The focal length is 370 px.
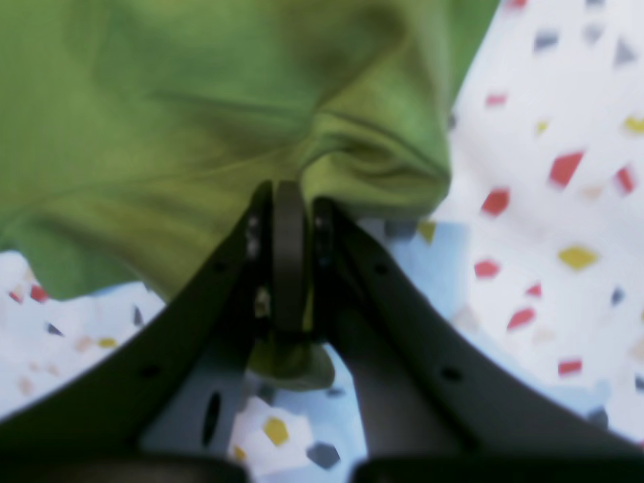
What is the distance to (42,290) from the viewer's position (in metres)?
0.160

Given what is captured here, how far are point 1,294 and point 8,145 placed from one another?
7.2 centimetres

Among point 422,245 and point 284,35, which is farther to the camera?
point 422,245

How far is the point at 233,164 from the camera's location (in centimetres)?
13.4

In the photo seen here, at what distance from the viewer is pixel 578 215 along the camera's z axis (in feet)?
0.446

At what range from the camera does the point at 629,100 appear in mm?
129

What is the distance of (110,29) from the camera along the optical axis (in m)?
0.126

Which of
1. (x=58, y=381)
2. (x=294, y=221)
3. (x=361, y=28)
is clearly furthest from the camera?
(x=58, y=381)

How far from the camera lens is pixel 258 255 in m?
0.090

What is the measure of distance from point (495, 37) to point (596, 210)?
2.76 inches

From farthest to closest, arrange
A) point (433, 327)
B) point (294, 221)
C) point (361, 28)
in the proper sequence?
point (361, 28) > point (294, 221) > point (433, 327)

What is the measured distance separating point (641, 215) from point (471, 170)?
60mm

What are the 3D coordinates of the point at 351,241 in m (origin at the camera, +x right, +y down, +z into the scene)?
(0.007, 0.000, 0.093)

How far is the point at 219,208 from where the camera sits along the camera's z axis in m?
0.132

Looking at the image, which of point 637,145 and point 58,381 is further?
point 58,381

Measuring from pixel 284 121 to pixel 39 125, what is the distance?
0.322 feet

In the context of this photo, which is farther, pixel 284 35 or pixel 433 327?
pixel 284 35

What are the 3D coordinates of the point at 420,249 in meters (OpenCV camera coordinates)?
(0.037, 0.003, 0.142)

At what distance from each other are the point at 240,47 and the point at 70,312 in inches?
5.41

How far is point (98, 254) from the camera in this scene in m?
0.141

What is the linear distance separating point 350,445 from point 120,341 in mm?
113

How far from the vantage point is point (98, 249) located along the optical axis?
0.459 feet

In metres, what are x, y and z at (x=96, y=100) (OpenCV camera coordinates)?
(-0.086, -0.053, 0.134)
